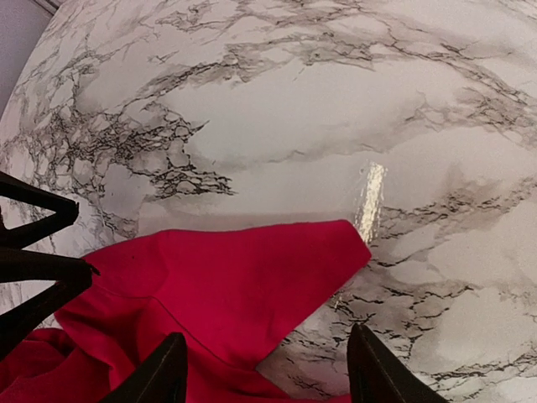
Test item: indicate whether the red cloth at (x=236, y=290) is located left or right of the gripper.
Easy: left.
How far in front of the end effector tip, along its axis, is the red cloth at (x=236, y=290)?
The red cloth at (x=236, y=290): 2.0 in.
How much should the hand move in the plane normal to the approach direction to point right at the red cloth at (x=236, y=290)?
Move the gripper 0.6 in to the left and 0.8 in down.
